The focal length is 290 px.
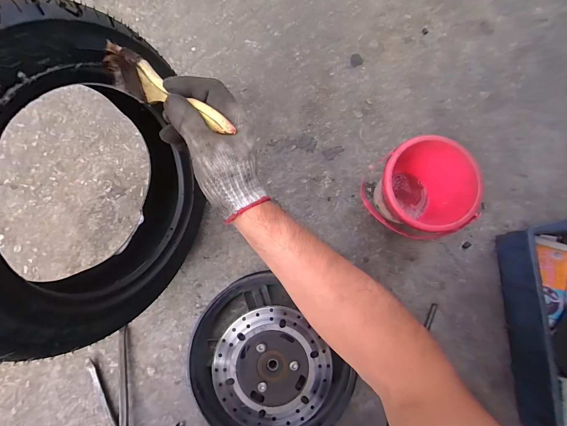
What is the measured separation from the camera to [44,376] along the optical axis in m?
0.52

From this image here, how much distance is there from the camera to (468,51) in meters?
0.64

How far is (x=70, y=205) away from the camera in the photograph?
0.56 metres

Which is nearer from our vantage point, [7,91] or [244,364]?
[7,91]

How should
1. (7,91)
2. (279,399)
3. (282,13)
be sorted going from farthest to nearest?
1. (282,13)
2. (279,399)
3. (7,91)

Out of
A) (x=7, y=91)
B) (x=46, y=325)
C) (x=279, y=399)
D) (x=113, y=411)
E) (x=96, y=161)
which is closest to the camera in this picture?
(x=7, y=91)

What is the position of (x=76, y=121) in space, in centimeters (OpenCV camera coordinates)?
(-42.6, -18.8, 58.9)

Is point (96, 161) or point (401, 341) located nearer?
point (401, 341)

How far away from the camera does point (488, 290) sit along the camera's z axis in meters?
0.58

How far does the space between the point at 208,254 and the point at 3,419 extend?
0.46 m

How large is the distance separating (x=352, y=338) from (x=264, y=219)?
142mm

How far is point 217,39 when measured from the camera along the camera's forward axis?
0.62m

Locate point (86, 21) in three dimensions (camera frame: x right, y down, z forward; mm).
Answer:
(-191, -185, 278)

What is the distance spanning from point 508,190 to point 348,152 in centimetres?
33.3

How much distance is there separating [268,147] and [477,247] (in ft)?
1.56

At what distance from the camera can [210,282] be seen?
0.55 meters

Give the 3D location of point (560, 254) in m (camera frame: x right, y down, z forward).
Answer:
(0.570, 0.086, 0.597)

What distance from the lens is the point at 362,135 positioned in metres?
0.60

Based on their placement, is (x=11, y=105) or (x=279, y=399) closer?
(x=11, y=105)

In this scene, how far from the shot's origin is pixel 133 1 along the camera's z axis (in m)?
0.63

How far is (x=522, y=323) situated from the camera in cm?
52.0

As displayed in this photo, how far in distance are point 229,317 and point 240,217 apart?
0.32 m

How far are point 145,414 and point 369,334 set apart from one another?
0.49 metres
